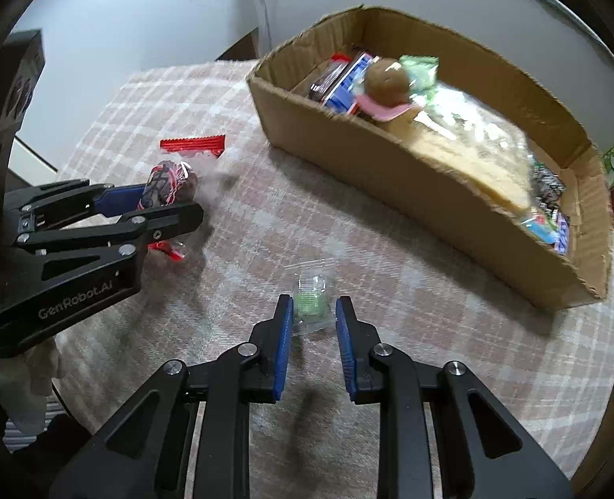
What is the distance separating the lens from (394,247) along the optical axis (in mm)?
141

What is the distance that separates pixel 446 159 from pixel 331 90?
0.073 metres

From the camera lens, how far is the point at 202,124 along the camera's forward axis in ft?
0.607

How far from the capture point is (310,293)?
133 mm

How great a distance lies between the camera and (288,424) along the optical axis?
0.115m

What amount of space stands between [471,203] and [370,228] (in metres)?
0.067

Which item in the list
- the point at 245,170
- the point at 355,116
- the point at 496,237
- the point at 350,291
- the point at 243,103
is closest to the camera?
the point at 496,237

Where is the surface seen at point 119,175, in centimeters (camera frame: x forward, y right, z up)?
(18.3, -18.8, 7.1)

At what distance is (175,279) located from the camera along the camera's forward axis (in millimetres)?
148

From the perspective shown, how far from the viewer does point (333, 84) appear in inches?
4.55

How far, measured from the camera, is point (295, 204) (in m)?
0.154

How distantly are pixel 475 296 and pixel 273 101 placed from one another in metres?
0.165

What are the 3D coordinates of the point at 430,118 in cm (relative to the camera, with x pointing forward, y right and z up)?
(11.8, 7.4, 7.8)

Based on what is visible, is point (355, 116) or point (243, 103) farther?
point (243, 103)

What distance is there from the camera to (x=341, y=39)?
0.498 ft

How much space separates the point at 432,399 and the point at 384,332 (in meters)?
0.064

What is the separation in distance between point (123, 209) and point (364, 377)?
0.162 metres

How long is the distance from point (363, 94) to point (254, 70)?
0.214 ft

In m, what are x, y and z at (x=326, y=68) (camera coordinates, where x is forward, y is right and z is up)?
(0.153, 0.015, 0.141)

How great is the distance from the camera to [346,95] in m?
0.113

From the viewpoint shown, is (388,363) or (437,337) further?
(437,337)

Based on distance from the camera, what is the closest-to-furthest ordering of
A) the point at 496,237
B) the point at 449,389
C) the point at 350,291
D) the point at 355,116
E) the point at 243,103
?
the point at 449,389, the point at 496,237, the point at 355,116, the point at 350,291, the point at 243,103

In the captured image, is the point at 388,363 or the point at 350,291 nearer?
the point at 388,363
